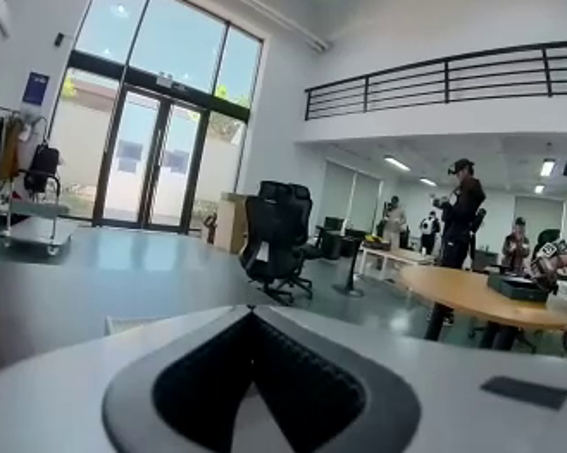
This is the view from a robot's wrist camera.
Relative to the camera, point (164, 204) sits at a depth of 13 feet.
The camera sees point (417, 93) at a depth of 12 feet.
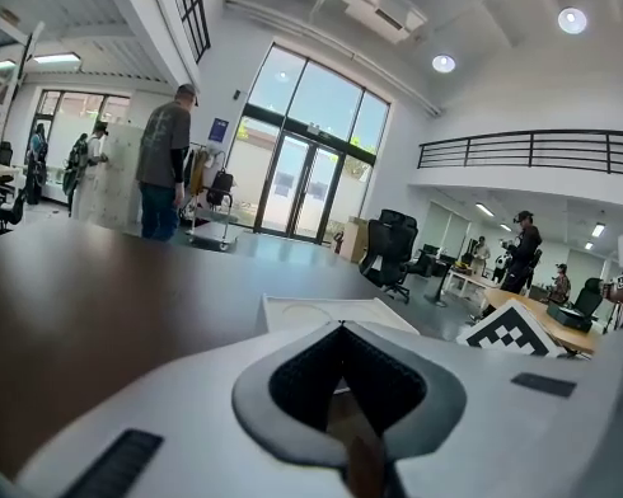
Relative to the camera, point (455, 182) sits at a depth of 11 feet.
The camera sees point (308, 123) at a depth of 12 feet.
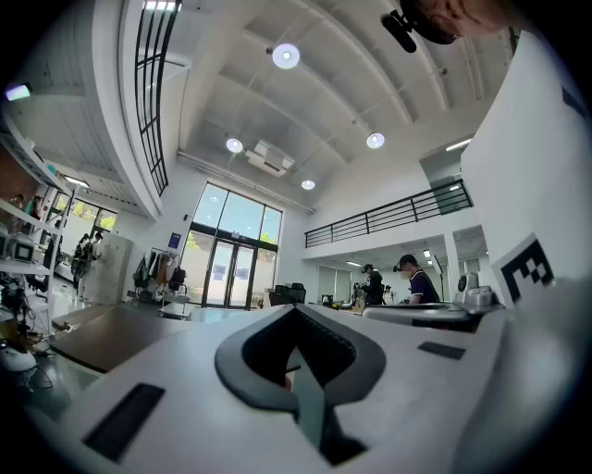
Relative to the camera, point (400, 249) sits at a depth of 13 feet.
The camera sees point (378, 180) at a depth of 13 feet.
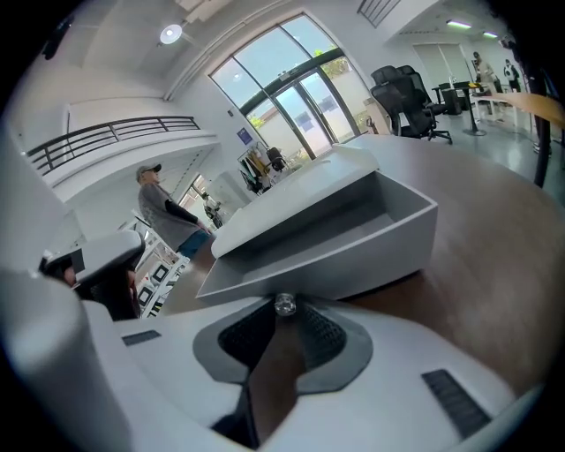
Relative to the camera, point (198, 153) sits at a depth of 10 feet.
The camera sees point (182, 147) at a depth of 6 feet.
